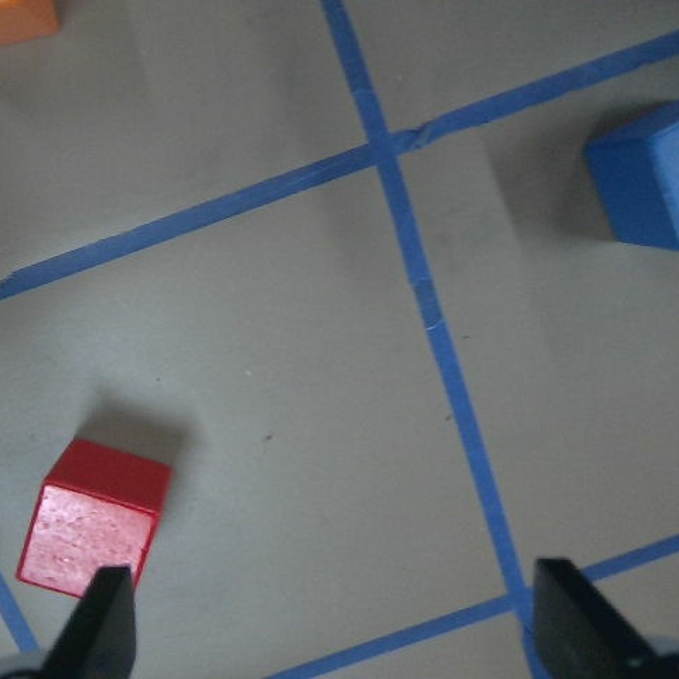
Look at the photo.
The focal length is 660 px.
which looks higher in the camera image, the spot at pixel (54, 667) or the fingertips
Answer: The fingertips are higher in the camera image.
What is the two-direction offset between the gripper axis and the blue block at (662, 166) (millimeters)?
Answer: In gripper coordinates, pointing the fingers straight at the blue block at (662, 166) calls for a shift of 134 mm to the right and 113 mm up.
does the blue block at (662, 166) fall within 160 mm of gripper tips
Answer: No.
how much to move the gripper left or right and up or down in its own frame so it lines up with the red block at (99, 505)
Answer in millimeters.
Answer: The in-plane displacement from the gripper axis to the red block at (99, 505) amounts to 87 mm to the left and 23 mm down.
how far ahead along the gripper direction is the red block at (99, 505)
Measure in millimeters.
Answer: The forward distance from the fingertips along the gripper's axis to the red block at (99, 505) is 110 mm.
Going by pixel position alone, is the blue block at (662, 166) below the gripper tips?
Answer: No.
